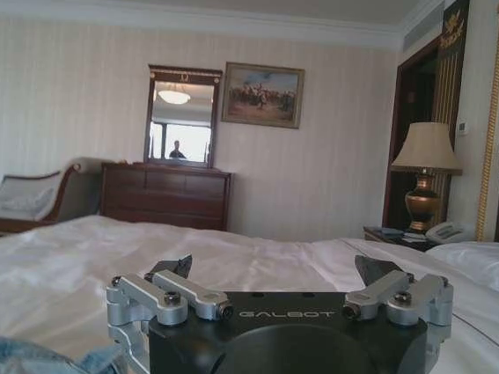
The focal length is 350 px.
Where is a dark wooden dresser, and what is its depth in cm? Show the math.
Position in the image: (185, 197)
Opposite edges: (102, 190), (228, 200)
Size in pixels = √((228 - 102)² + (200 - 190)²) = 126 px
Physical size ≈ 114.1 cm
Distance = focal length · physical size / size in pixels = 350 · 114.1 / 126 = 316.9 cm
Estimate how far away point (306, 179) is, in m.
3.568
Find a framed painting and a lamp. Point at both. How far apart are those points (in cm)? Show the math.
Framed painting: pixel (263, 94), depth ≈ 354.1 cm
Lamp: pixel (427, 153), depth ≈ 213.6 cm
Offset in the image plane ≈ 123.0 cm
Depth offset = 354.1 - 213.6 = 140.5 cm
Straight-line distance = √(offset in the image plane² + depth offset²) = √(123.0² + 140.5²) = 186.7 cm
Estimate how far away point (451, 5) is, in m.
2.514
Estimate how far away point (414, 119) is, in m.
3.378
